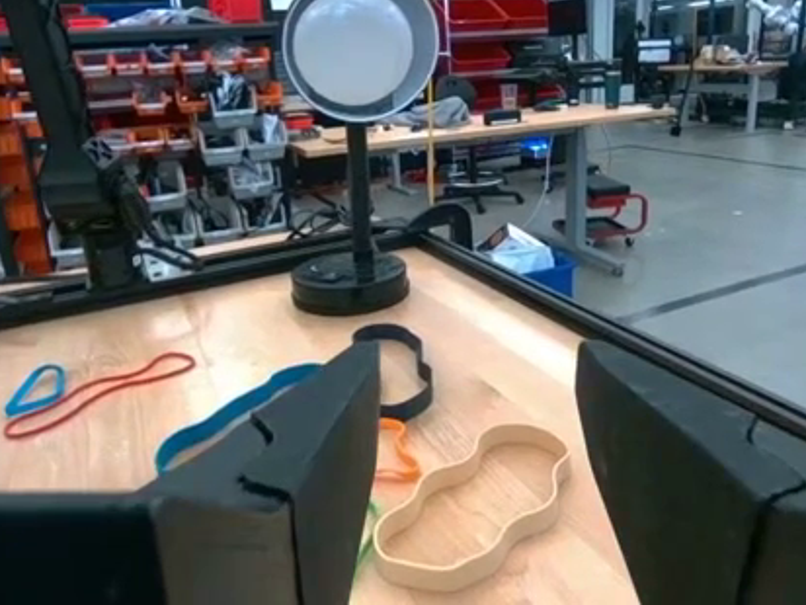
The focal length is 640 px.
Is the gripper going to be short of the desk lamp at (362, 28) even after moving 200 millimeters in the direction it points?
yes

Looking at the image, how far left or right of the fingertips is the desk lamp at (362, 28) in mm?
52 millimeters to the left

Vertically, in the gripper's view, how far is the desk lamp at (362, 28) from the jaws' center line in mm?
48 millimeters up

